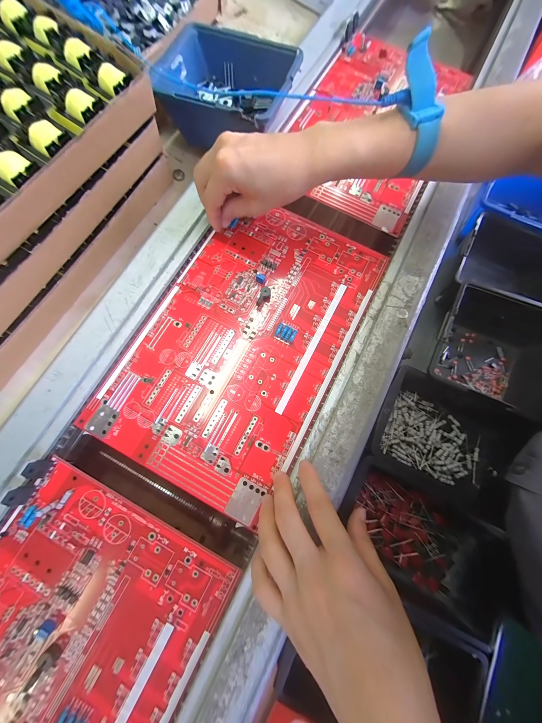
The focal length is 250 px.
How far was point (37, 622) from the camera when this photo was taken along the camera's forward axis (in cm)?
19.5

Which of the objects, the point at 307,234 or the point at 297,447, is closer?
the point at 297,447

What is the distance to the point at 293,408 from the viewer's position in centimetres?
24.7

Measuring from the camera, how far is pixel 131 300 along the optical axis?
255 mm

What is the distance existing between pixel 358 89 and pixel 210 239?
0.318 metres

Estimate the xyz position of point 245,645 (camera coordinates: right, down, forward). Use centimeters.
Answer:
(-1.9, 21.4, 18.8)

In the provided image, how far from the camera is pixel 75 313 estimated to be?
0.880ft

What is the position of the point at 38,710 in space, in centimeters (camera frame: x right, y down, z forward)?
(-16.9, 25.4, 18.1)

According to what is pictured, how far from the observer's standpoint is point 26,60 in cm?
19.9

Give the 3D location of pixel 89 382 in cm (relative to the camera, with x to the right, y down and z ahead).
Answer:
(-17.3, 2.0, 23.8)

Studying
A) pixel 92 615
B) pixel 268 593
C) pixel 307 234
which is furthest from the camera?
pixel 307 234

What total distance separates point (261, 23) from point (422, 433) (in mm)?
663

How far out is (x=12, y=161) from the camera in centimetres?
17.9

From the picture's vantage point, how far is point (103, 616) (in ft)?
0.648

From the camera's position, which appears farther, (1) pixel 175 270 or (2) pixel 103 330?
(1) pixel 175 270

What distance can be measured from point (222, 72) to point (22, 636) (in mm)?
596

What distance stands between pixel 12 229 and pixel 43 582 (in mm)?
285

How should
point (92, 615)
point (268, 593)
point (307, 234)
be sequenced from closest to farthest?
point (268, 593) < point (92, 615) < point (307, 234)

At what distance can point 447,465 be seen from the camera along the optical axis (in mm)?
262

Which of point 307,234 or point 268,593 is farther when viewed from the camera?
point 307,234

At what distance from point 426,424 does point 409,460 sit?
43 millimetres

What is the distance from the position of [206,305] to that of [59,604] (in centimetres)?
28.1

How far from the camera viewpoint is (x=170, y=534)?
0.710 ft
